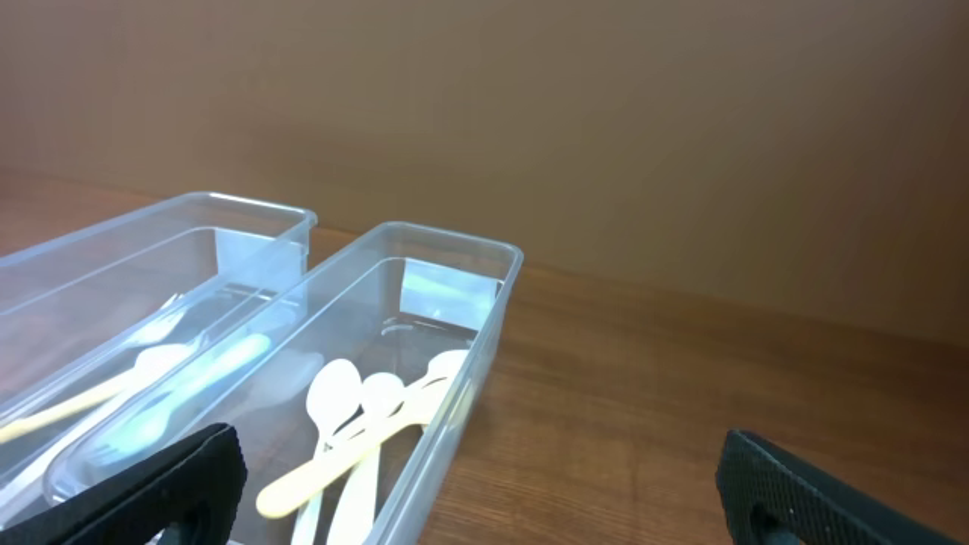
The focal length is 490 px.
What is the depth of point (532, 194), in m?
0.596
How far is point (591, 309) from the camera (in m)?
0.539
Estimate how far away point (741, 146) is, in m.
0.527
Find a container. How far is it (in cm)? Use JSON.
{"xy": [209, 249], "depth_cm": 46.2}
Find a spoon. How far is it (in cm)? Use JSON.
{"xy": [382, 400], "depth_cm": 35.1}
